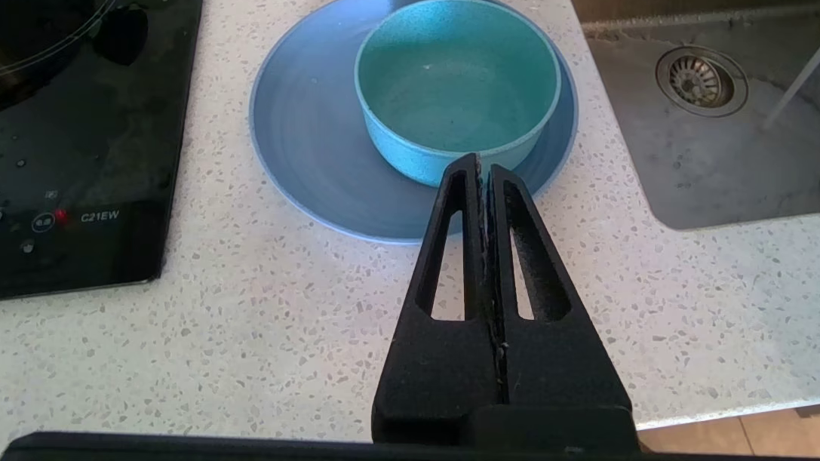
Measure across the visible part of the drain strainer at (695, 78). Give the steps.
Physical size ≈ 11.6 cm
Edges: (657, 66), (746, 96)
Size in the image = √((746 - 657)² + (96 - 66)²) = 94 px
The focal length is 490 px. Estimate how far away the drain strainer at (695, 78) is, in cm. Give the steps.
Distance from the camera = focal length × physical size / size in the image = 490 × 11.6 / 94 = 60.5 cm
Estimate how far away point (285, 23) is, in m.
0.379
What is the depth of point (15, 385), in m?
0.251
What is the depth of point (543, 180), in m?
0.276
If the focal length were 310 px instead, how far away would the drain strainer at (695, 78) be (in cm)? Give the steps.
Distance from the camera = focal length × physical size / size in the image = 310 × 11.6 / 94 = 38.3 cm
